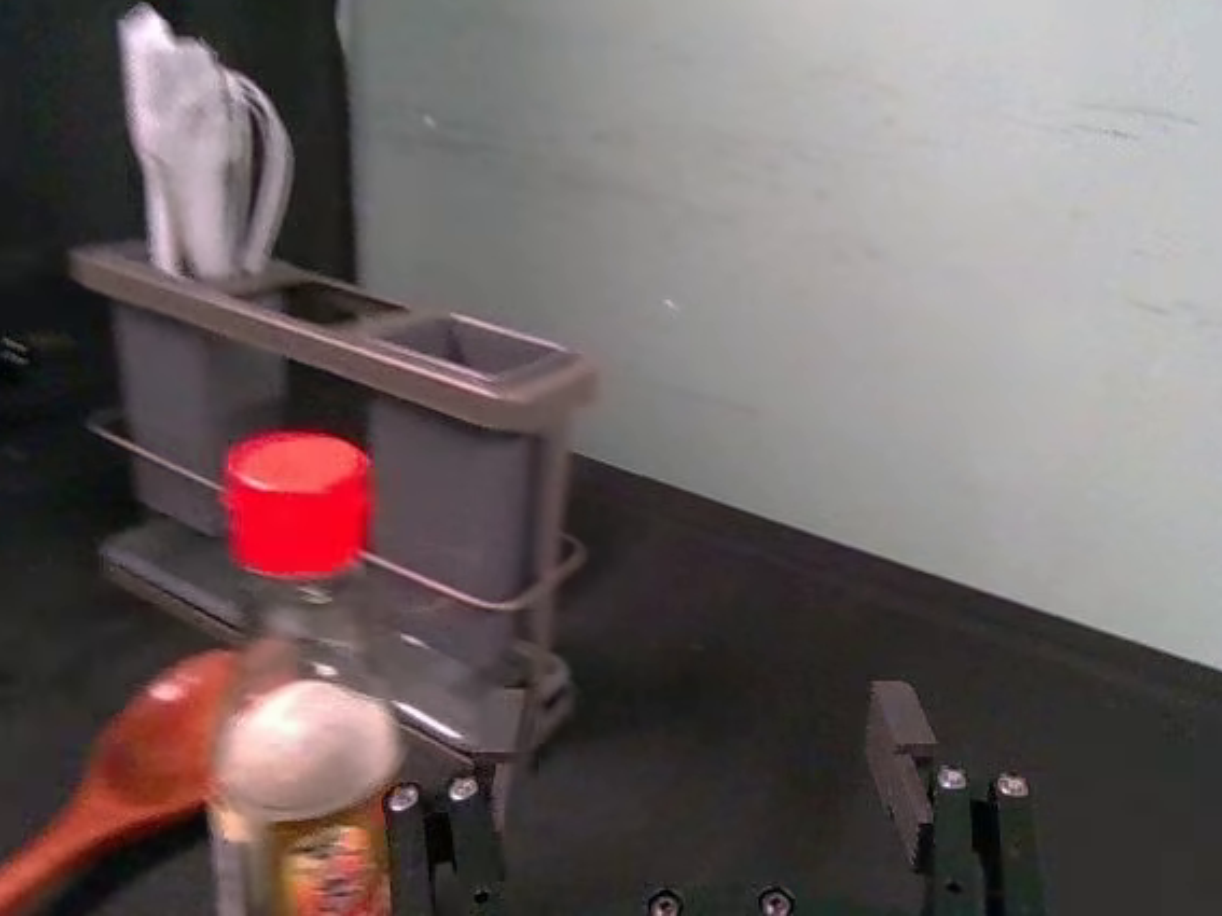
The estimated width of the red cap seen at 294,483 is 30 mm.
